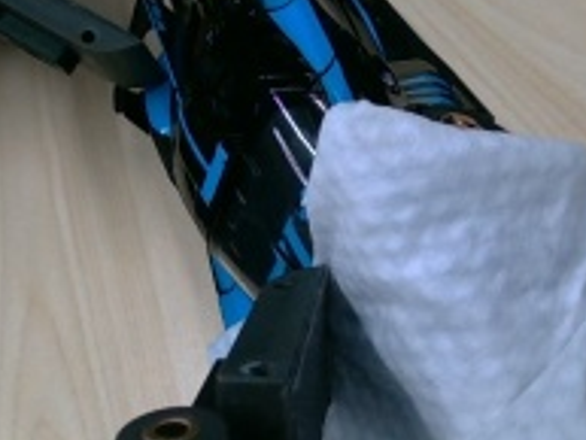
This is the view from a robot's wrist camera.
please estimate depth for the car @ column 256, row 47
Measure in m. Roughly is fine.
It's 0.14 m away.
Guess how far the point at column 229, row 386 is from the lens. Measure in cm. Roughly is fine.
Somewhere near 7 cm.
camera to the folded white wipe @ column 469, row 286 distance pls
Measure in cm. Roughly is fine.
The depth is 8 cm.
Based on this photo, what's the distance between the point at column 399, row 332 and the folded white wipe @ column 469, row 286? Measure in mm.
Straight line: 11 mm.
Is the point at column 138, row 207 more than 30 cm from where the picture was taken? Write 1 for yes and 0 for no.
0
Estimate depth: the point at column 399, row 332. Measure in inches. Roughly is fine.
It's 3 in away.
